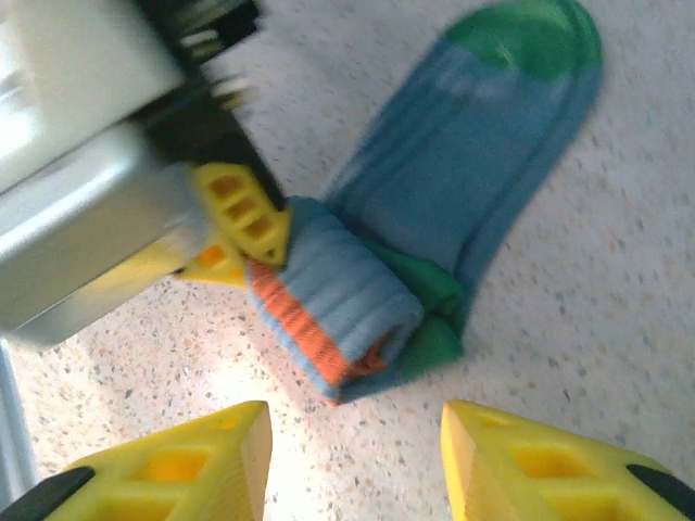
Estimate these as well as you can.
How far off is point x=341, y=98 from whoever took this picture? approx. 0.240 m
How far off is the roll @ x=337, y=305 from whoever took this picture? approx. 0.151 m
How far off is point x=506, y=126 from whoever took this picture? approx. 0.198 m
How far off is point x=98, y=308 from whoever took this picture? approx. 0.084 m
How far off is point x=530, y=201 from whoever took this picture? approx. 0.185 m
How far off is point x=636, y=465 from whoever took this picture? approx. 0.063 m
